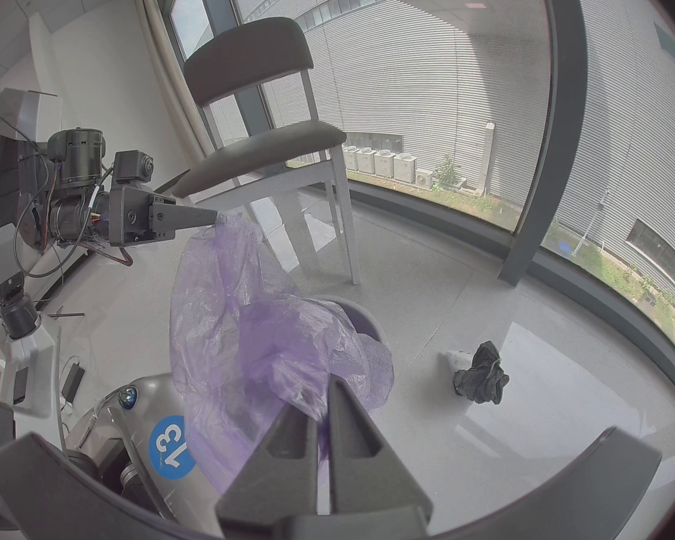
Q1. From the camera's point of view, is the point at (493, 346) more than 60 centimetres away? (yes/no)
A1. no

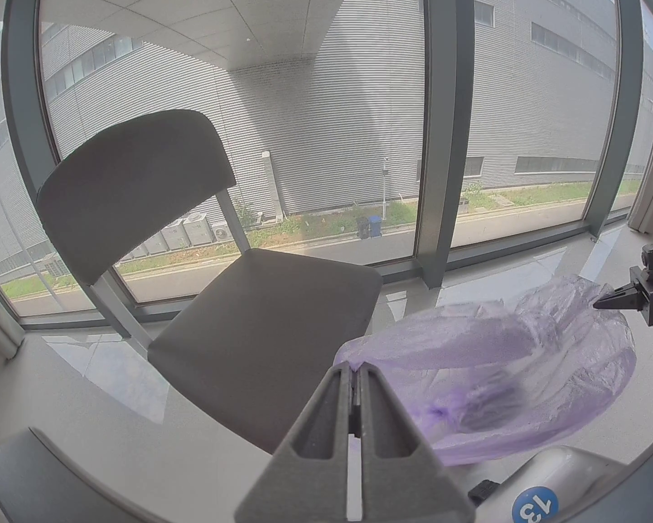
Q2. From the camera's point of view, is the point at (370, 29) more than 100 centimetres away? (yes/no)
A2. no

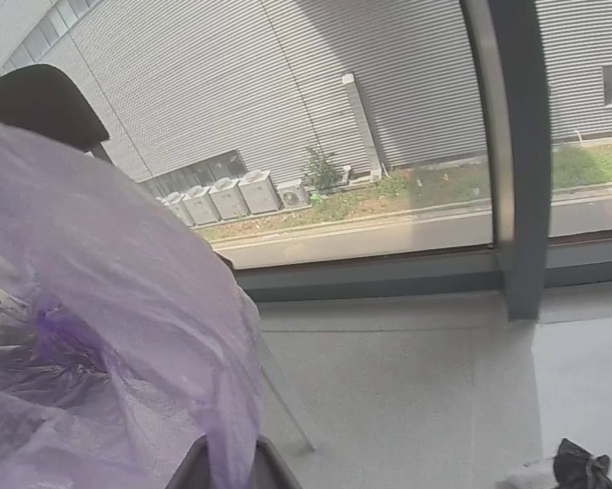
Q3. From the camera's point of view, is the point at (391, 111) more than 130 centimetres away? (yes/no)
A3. no

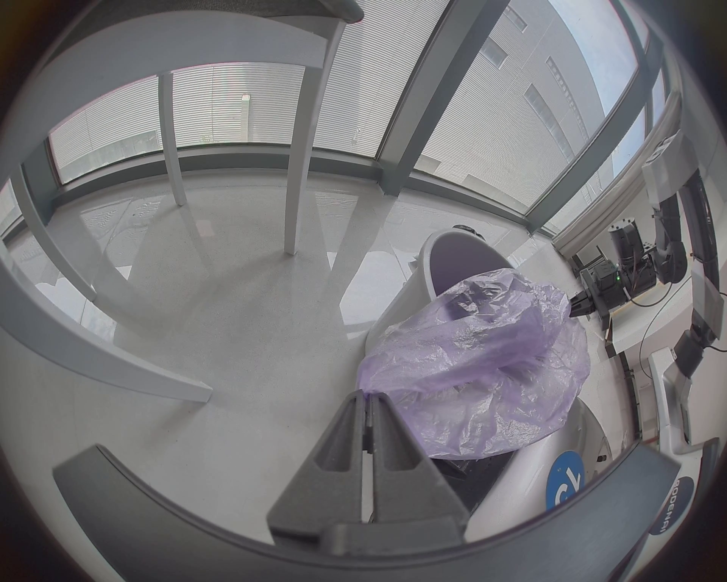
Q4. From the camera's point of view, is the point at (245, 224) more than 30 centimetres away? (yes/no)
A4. yes

